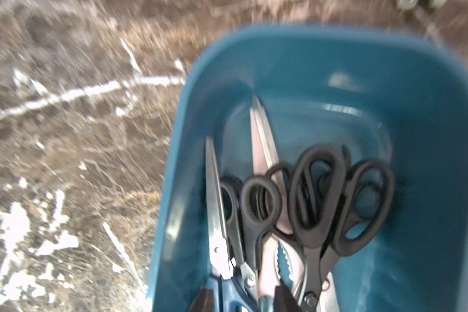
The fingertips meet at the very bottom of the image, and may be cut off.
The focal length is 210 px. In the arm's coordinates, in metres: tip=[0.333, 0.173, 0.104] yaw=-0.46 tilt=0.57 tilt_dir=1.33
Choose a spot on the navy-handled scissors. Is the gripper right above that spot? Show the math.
Navy-handled scissors: at (230, 295)
Spot straight below the gripper: (257, 264)
Error right in the image: about -0.020 m
Error up in the image: about -0.021 m
Image right, in the arm's axes = (cos(yaw), sin(yaw)) = (cos(-0.46), sin(-0.46)) = (0.896, -0.444)
Image up, in the arm's axes = (-sin(yaw), cos(yaw)) = (0.444, 0.896)
Move = error right * image right + error up * image up = -0.020 * (0.896, -0.444) + (-0.021) * (0.444, 0.896) = (-0.027, -0.010) m
New position = tip + move = (0.333, 0.173) + (-0.027, -0.010) = (0.306, 0.163) m
Length of the move = sqrt((-0.027)^2 + (-0.010)^2) = 0.029 m
Lined up (within 0.02 m)? 0.029 >= 0.02, so no
